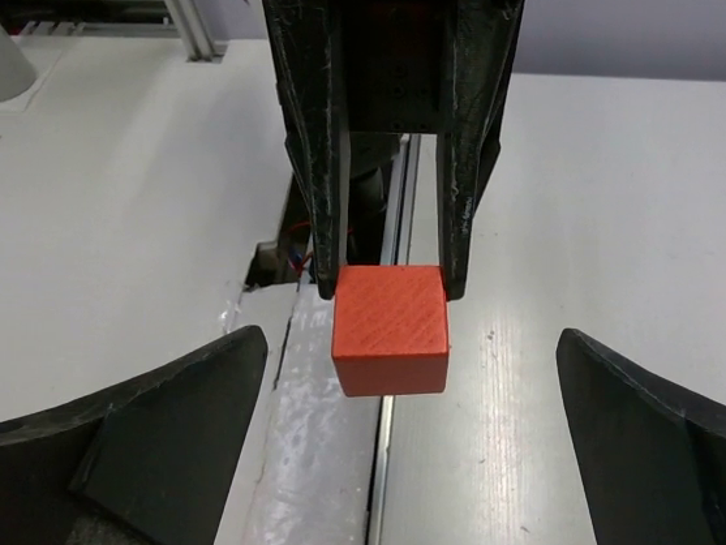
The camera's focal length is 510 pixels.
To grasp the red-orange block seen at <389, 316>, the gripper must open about 2.9 cm.
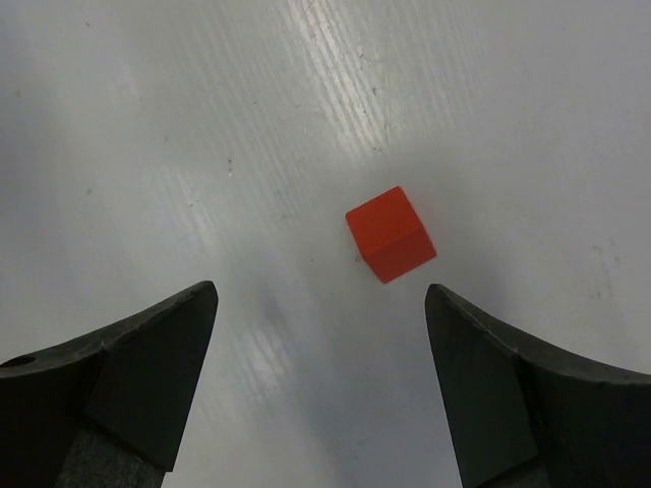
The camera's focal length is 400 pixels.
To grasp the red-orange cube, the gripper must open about 2.9 cm.
